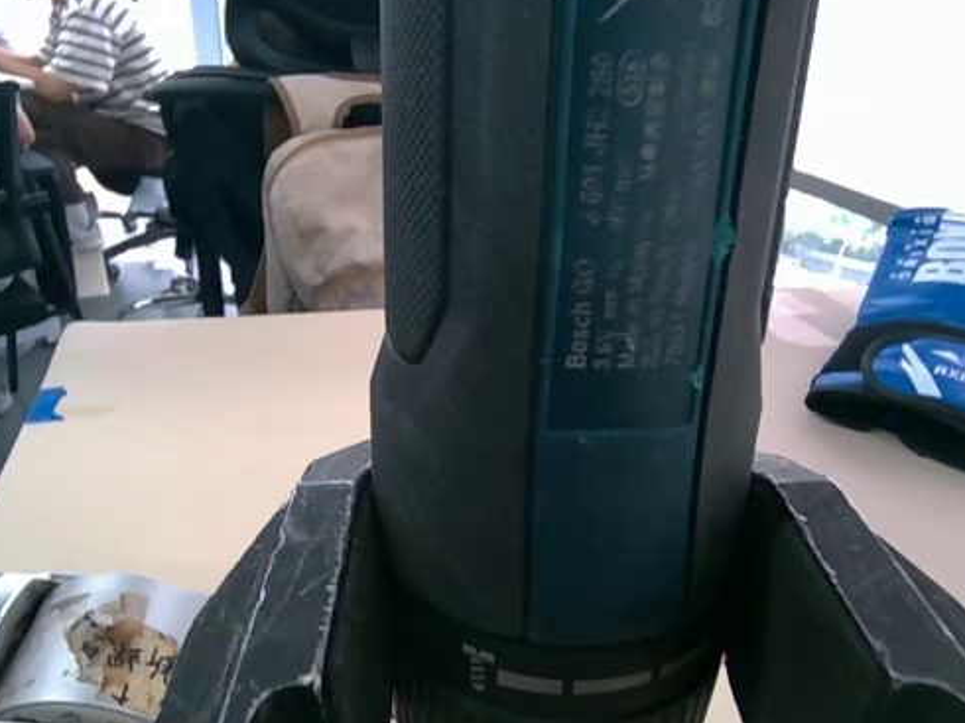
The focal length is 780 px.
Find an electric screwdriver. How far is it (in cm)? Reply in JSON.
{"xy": [591, 109], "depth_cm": 5.6}
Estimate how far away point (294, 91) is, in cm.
85.9
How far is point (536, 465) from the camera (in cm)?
6.4
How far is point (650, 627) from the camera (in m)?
0.07
